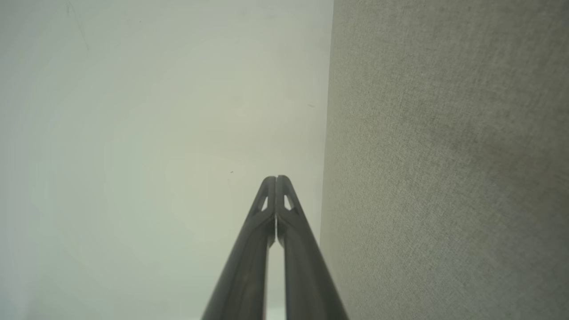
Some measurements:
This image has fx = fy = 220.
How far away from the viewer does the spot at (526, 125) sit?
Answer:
10.0 cm
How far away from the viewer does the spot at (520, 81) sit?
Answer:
9.9 cm
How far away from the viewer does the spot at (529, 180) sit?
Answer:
10.1 cm
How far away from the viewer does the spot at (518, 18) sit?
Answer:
9.5 cm
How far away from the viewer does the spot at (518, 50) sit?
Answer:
9.8 cm
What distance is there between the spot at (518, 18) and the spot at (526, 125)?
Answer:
5.1 cm
